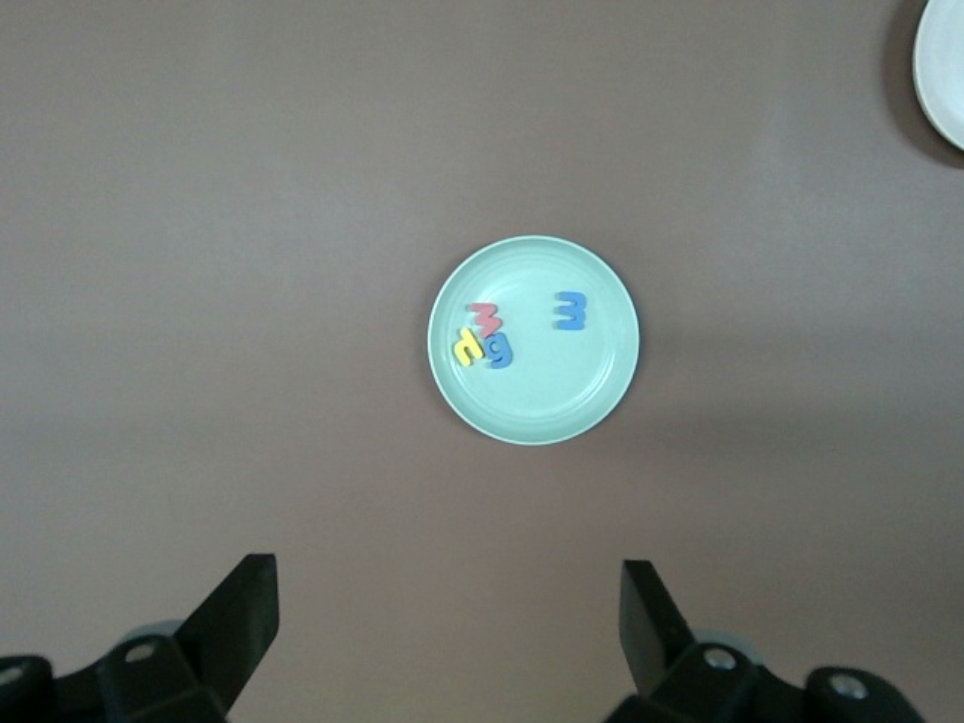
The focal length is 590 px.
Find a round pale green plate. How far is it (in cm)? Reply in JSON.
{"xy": [567, 377], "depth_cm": 57.8}
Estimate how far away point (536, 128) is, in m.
0.552
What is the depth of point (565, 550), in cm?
61.0
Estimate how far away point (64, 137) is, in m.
0.568
